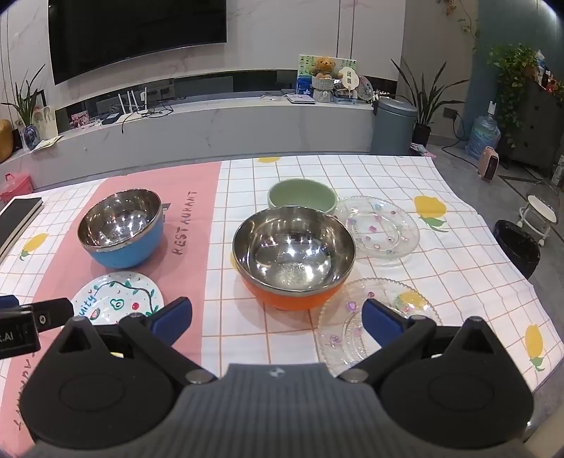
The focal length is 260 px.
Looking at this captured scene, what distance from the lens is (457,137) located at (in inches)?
75.29

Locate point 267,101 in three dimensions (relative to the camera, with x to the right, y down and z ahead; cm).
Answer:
(-6.4, -82.3, 145.6)

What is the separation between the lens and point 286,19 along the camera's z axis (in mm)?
1227

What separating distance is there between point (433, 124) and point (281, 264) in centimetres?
227.8

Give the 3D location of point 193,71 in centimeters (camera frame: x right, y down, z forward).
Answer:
(-54.1, -105.8, 138.2)

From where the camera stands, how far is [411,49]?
54.19 inches

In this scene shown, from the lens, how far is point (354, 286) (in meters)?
0.314

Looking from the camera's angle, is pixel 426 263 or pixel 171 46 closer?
pixel 426 263

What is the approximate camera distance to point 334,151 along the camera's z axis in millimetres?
1623

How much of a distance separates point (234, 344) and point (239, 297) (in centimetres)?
6.3

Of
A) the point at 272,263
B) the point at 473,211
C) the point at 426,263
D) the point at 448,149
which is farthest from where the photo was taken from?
the point at 448,149

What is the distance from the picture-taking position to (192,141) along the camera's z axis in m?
1.449

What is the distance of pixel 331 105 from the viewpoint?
1448mm

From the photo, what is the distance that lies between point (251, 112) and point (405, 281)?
1362 mm

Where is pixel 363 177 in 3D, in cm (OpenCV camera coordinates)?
(18.4, -12.9, 53.7)

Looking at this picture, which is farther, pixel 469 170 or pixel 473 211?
pixel 469 170

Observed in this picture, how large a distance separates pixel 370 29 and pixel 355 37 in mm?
139

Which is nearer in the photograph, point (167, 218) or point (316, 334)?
point (316, 334)

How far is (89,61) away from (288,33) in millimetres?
1293

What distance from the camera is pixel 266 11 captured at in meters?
1.175

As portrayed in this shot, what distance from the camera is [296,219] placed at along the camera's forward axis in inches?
12.39

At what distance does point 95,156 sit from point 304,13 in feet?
5.314

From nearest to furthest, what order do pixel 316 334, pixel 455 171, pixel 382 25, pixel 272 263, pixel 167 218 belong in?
pixel 316 334 → pixel 272 263 → pixel 167 218 → pixel 382 25 → pixel 455 171
